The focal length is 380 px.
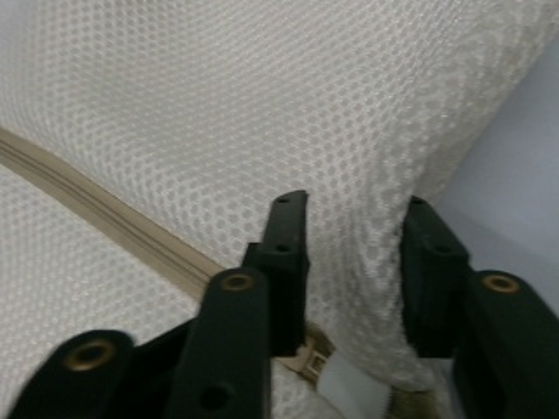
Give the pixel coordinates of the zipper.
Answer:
(75, 198)

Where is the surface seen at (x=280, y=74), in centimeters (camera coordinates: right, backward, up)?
(0.1, -16.9, 6.0)

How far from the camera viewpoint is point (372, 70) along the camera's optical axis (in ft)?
0.484

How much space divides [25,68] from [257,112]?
0.426 ft

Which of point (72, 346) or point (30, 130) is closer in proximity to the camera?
point (72, 346)

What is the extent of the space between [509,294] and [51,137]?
0.205 m

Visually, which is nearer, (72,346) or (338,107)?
(72,346)

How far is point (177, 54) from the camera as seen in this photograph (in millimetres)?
191

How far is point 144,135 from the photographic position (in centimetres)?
17.6

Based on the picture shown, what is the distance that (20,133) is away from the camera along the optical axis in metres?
0.204

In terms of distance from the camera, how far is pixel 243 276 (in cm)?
7.1

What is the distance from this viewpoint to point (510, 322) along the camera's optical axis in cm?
5.7

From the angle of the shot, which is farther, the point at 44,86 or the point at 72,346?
the point at 44,86

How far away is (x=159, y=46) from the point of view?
0.634ft

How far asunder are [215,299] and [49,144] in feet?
0.555

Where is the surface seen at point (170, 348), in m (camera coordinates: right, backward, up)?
(-0.018, -0.066, -0.024)

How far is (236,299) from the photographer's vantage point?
0.066 meters

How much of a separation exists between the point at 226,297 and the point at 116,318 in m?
0.117
